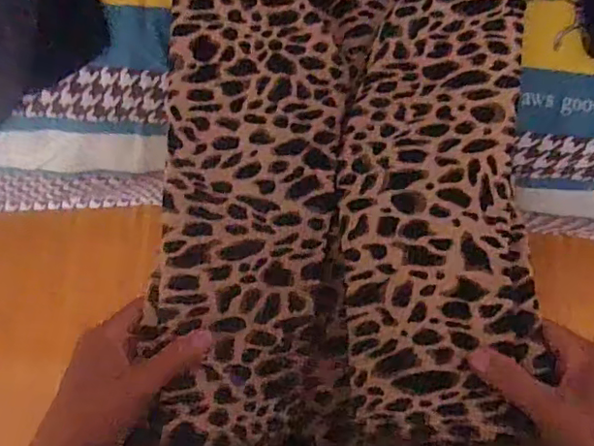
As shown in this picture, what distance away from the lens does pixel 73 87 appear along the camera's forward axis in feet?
1.824

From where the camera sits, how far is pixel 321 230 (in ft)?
1.542

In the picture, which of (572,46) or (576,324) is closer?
(572,46)

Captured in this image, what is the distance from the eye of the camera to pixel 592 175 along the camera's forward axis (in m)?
0.555

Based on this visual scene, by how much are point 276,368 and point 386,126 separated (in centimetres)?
21.4

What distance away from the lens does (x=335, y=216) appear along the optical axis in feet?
1.562

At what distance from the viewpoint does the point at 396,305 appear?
1.419 ft

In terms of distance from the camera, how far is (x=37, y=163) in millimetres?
628

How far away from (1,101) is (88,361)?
0.955 ft

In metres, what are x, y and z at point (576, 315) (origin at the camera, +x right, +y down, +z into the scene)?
(0.478, 0.156, 0.981)

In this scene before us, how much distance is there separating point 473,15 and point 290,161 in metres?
0.204

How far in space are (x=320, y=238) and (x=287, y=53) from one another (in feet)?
0.536

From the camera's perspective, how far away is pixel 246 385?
436 mm

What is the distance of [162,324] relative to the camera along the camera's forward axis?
430 millimetres

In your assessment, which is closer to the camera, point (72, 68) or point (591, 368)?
point (591, 368)

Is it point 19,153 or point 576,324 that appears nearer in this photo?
point 19,153

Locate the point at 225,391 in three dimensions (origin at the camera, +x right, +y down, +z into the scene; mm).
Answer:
(-50, 120, 429)

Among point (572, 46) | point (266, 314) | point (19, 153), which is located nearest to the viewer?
point (266, 314)

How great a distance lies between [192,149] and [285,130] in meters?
0.078

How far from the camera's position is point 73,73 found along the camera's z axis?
55.0 centimetres

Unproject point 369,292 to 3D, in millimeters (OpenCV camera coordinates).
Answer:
(56, 51, 440)

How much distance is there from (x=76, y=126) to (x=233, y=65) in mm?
194

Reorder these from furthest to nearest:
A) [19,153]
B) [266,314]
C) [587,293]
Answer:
[587,293]
[19,153]
[266,314]
